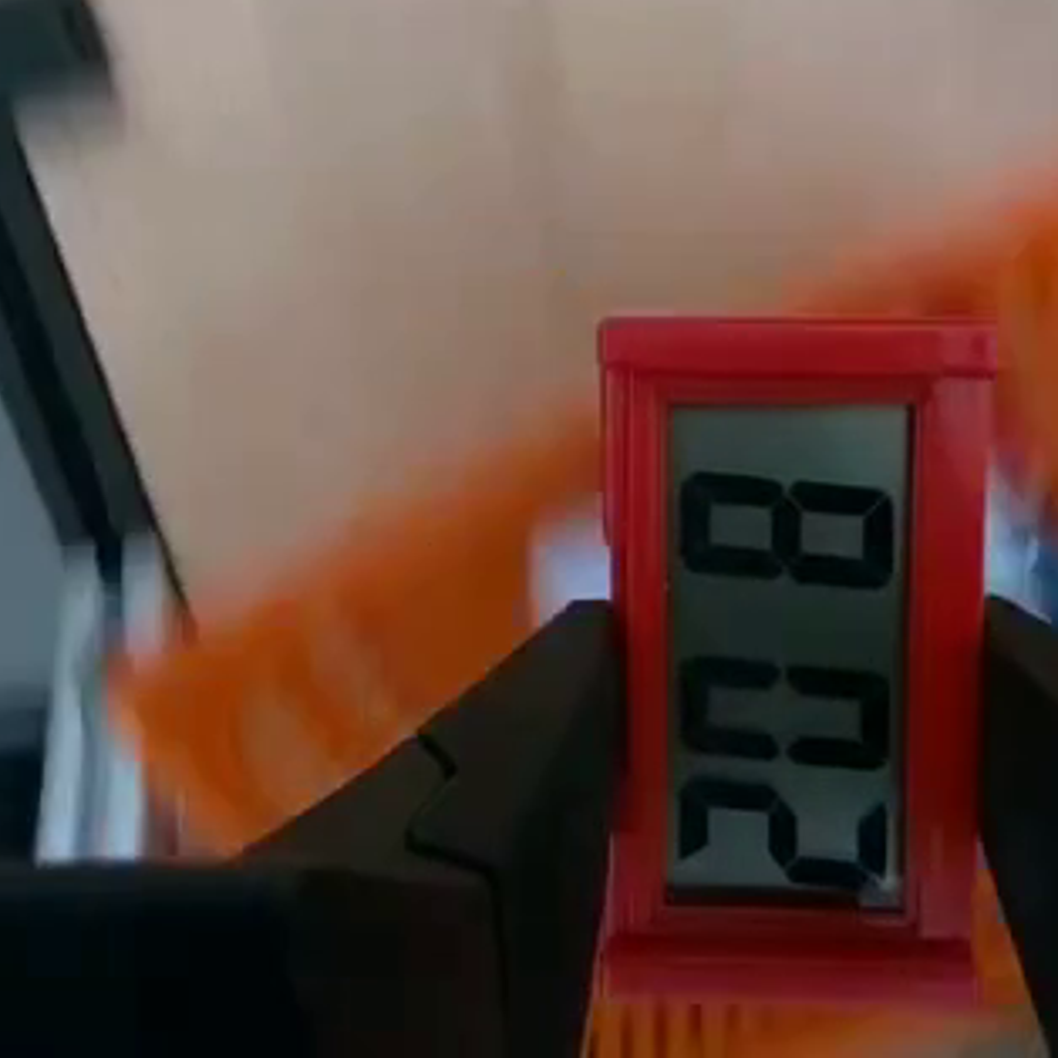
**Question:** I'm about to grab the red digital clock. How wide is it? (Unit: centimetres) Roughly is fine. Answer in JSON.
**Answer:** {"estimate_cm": 3}

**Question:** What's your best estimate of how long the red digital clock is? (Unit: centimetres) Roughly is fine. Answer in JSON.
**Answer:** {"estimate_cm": 6}

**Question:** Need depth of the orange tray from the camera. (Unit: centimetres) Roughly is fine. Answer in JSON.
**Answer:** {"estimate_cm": 19}

